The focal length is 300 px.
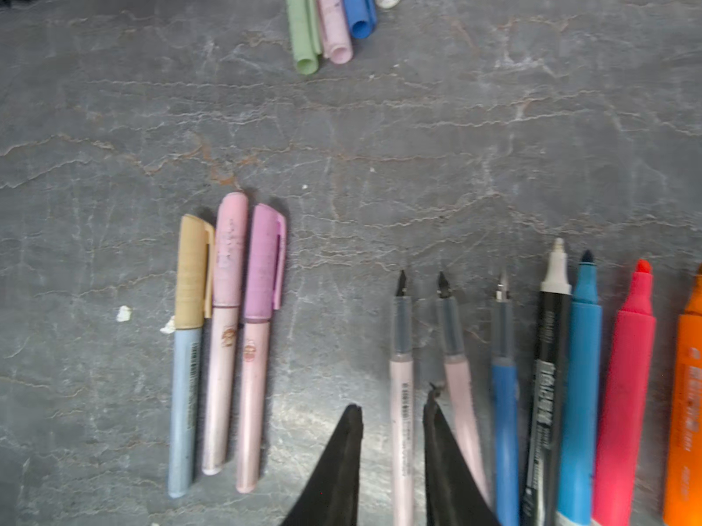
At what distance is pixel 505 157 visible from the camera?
0.16 m

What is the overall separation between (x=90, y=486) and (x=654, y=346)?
0.31 m

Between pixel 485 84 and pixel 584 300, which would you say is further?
pixel 485 84

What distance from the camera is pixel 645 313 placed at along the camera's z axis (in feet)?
0.42

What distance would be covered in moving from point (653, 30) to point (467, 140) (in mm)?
122

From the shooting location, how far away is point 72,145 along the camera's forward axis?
206 mm

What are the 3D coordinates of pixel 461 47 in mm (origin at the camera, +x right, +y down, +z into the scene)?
(65, -118, 166)

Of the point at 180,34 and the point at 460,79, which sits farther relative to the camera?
the point at 180,34

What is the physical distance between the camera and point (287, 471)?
164 mm

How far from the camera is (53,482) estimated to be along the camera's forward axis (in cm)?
18.9

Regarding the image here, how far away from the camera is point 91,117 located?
8.09 inches

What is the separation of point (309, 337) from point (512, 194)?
13.3 centimetres

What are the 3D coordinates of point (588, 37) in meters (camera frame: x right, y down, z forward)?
(0.137, -0.122, 0.153)

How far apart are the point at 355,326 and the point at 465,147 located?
112mm

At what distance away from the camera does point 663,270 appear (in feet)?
0.45

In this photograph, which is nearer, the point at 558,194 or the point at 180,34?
the point at 558,194

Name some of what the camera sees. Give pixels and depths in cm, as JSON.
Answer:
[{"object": "dark grey veined stone-look counter", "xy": [414, 136], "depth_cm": 16.7}, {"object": "thick orange marker", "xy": [694, 410], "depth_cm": 12.0}]

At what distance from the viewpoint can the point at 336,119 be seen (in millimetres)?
176
